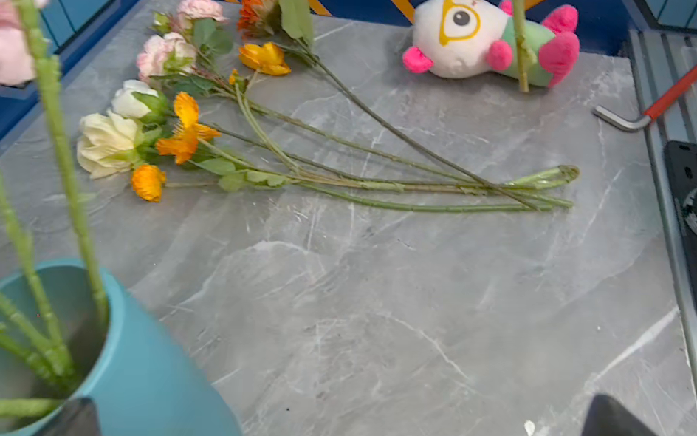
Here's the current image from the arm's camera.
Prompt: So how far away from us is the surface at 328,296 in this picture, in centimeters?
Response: Roughly 45.5 centimeters.

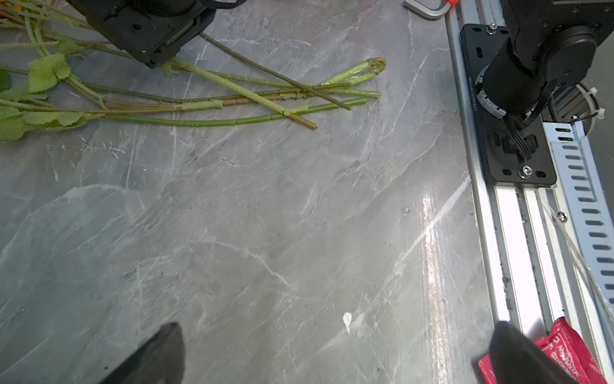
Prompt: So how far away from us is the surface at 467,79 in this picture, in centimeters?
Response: Roughly 33.8 centimeters.

